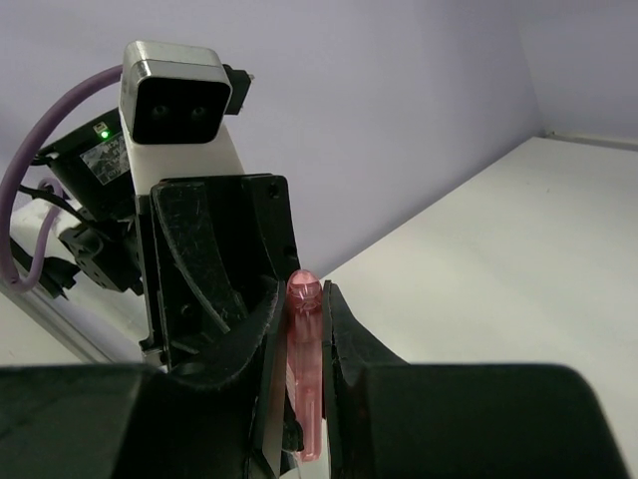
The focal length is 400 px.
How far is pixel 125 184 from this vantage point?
0.24 m

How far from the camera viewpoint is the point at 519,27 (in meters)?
0.75

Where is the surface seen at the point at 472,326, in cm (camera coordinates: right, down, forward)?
(18.7, 10.5, 48.7)

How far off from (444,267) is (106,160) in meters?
0.49

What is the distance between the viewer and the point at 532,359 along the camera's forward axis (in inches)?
16.35

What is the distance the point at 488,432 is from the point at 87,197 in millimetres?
263

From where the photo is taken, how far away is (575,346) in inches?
15.89

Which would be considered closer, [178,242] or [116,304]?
[178,242]

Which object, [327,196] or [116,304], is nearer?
[116,304]

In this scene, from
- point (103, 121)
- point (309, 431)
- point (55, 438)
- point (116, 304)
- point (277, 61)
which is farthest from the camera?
point (277, 61)

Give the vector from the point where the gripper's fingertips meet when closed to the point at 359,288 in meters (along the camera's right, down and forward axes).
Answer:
(0.069, 0.059, 0.513)

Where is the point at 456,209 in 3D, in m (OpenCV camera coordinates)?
(0.238, -0.059, 0.694)

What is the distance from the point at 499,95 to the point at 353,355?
863mm

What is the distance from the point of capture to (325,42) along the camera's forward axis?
0.68m

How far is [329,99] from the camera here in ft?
2.35

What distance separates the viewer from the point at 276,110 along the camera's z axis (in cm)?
69.8

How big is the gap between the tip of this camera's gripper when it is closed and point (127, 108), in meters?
0.11

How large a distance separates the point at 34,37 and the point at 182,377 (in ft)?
2.25

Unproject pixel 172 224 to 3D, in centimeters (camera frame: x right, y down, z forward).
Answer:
(-6.2, -0.8, 16.4)

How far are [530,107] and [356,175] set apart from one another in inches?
15.92

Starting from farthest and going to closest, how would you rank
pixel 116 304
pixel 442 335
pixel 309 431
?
pixel 442 335
pixel 116 304
pixel 309 431

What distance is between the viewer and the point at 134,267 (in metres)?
0.30

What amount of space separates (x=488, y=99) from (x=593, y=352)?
0.57 meters

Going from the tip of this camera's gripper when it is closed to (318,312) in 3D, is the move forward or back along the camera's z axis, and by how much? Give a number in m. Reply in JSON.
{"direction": "back", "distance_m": 0.021}

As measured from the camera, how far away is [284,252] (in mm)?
187

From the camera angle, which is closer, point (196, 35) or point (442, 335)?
point (442, 335)

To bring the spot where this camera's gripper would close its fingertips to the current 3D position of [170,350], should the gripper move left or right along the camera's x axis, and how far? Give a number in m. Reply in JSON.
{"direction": "left", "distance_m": 0.061}
